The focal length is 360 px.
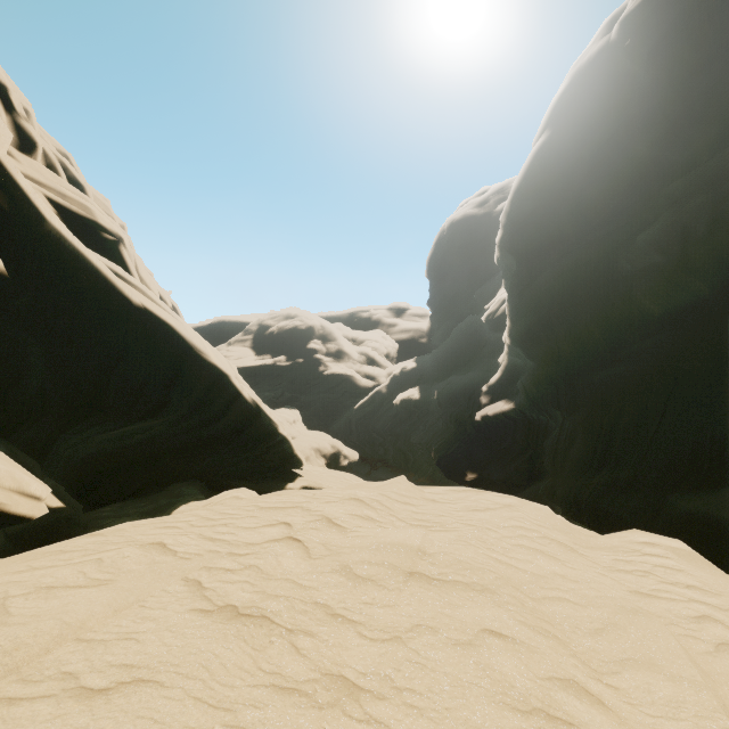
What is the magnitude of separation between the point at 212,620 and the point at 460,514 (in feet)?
11.7

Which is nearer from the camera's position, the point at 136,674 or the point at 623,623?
the point at 136,674

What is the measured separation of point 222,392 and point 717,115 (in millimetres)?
24270

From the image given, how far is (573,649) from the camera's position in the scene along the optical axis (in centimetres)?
284

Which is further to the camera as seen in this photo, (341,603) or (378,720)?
(341,603)

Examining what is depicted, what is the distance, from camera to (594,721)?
2.18 meters

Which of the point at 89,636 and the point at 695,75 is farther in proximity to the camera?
the point at 695,75

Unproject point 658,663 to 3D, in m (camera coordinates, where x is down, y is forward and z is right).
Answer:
(2.29, 2.79, 2.26)

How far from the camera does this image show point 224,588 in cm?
277

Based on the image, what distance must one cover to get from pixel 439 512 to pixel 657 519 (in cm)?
1501

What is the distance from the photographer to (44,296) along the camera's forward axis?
8.23 m

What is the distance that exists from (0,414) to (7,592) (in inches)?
283

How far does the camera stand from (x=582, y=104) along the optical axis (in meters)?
22.2

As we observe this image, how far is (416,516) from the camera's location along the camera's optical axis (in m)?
4.86

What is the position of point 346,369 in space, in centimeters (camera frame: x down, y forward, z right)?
(94, 6688, -324)

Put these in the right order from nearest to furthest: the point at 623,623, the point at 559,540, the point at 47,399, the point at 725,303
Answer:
the point at 623,623 → the point at 559,540 → the point at 47,399 → the point at 725,303

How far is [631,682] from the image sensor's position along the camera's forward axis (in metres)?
2.61

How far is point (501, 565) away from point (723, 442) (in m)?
16.3

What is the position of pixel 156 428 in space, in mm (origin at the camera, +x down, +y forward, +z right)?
(2082, 11789, -6723)

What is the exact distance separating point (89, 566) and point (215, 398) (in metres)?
9.67

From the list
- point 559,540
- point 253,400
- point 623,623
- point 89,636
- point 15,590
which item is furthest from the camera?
point 253,400

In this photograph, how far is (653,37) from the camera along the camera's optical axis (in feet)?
60.7

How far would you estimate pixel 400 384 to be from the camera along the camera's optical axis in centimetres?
6234
